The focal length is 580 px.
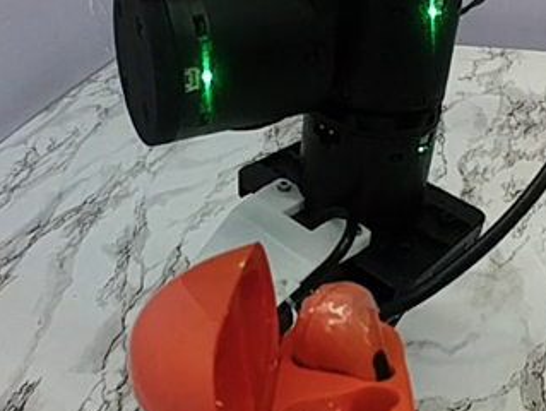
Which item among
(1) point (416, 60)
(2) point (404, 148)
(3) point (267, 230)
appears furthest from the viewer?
(3) point (267, 230)

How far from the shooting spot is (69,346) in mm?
376

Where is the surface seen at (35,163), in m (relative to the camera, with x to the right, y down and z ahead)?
(-0.261, -0.041, 0.597)

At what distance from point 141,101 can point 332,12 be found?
66mm

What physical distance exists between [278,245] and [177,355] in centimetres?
16.5

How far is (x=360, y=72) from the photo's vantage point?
0.197 metres

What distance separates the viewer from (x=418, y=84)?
0.199 m

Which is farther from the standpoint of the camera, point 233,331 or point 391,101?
point 391,101

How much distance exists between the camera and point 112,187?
529 mm

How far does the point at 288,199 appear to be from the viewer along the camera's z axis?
24.8 cm

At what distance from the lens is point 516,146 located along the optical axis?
468 millimetres

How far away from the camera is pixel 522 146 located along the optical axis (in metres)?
0.466

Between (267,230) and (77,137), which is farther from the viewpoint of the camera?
(77,137)

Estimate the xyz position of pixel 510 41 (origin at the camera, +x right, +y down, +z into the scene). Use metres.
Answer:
(0.306, -0.209, 0.680)

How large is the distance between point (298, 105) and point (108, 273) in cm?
29.6

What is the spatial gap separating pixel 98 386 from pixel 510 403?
24.5 cm

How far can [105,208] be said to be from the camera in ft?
1.653

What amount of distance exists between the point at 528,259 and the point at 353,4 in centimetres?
25.1

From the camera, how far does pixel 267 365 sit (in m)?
0.084

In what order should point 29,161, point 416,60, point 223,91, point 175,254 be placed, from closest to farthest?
point 223,91 → point 416,60 → point 175,254 → point 29,161

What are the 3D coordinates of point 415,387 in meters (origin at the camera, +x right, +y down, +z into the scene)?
(0.077, 0.103, 0.305)

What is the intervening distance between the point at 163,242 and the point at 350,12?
0.992ft
